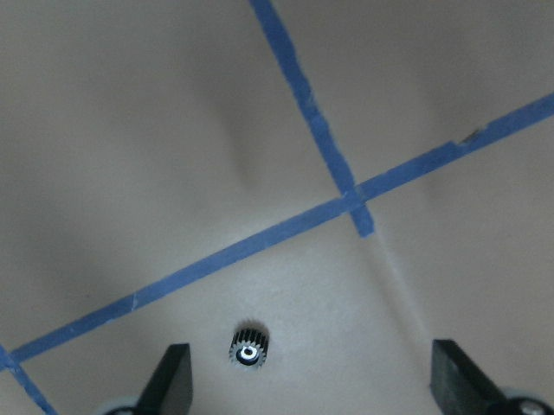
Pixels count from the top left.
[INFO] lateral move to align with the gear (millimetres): left: 29
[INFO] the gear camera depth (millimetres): 233
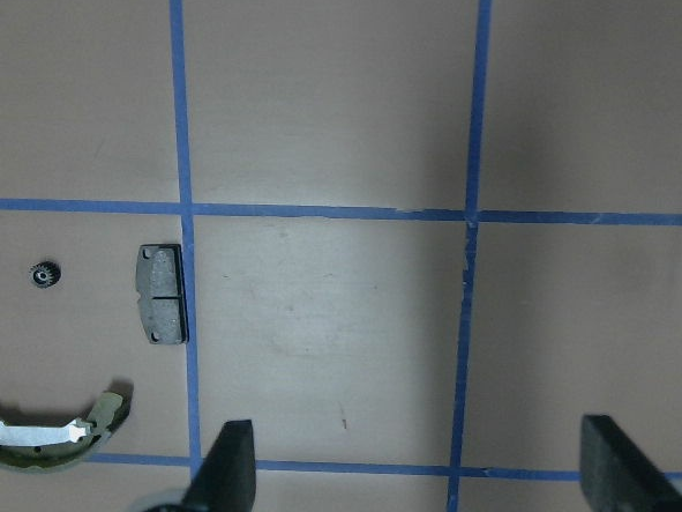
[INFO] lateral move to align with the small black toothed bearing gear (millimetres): left: 296
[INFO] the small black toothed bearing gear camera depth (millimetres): 458
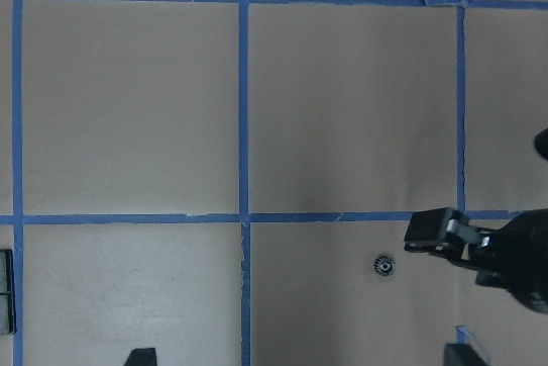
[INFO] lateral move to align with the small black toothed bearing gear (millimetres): right: 121
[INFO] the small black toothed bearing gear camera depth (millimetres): 514
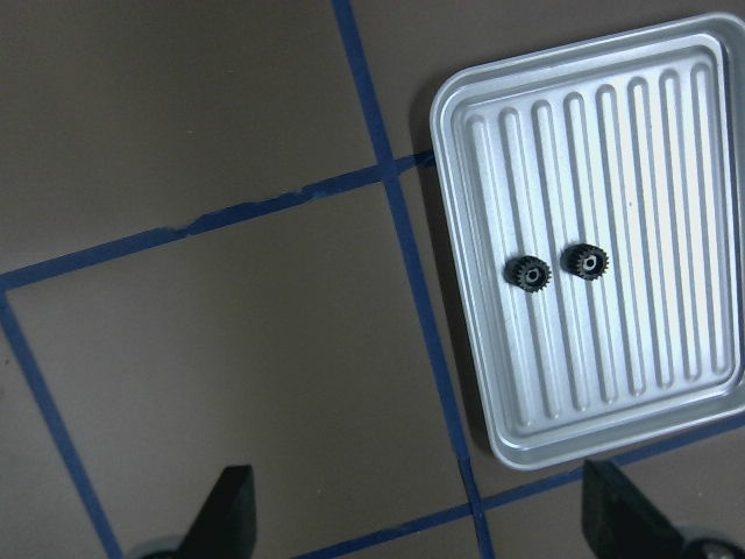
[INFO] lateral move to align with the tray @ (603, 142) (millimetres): right: 126
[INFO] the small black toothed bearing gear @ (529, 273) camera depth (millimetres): 332
